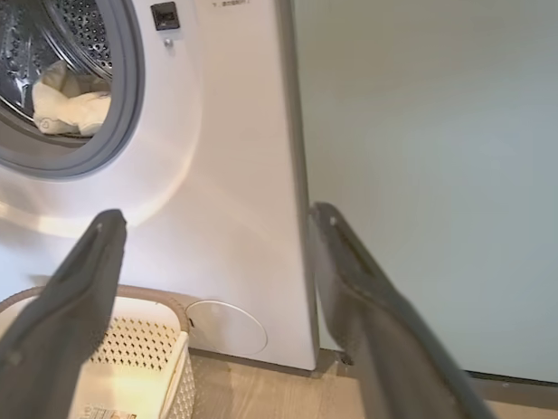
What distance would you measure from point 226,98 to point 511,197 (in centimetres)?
24.3

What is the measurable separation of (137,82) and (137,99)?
0.066ft

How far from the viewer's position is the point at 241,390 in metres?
0.617

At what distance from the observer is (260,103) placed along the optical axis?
1.199ft

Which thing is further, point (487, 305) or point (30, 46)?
point (30, 46)

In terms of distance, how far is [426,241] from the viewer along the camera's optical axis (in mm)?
426

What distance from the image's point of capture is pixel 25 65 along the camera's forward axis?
546 millimetres

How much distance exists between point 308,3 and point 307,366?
451 mm

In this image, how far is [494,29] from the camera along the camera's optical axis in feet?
0.987

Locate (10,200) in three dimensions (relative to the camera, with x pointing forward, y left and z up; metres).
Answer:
(0.544, 0.354, 0.009)

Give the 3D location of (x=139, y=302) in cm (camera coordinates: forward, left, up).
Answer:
(56.6, 18.0, -12.1)

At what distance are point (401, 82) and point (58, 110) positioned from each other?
1.371 ft

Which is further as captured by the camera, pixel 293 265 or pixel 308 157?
pixel 293 265

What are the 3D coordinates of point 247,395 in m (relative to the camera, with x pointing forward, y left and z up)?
(0.611, 0.044, -0.245)

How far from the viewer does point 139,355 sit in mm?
622

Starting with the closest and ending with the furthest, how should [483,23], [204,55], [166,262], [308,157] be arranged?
[483,23] → [204,55] → [308,157] → [166,262]

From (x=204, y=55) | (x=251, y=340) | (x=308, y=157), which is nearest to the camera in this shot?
(x=204, y=55)

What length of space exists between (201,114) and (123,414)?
438 millimetres

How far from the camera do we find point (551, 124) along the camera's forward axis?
0.336m

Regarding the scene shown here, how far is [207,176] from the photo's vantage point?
16.86 inches

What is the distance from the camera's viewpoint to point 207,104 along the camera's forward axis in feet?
1.234

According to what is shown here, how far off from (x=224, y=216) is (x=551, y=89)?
293mm

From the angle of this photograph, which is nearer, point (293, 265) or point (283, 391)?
point (293, 265)
